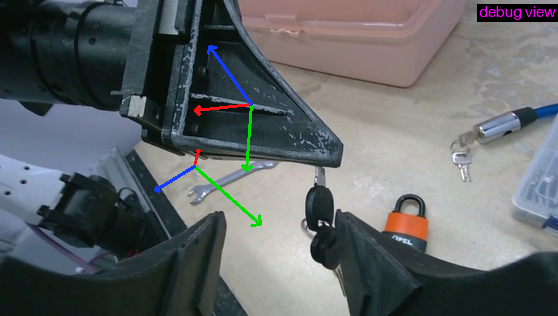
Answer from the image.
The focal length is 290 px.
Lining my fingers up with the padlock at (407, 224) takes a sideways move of one hundred thirty-four millimetres to the right.
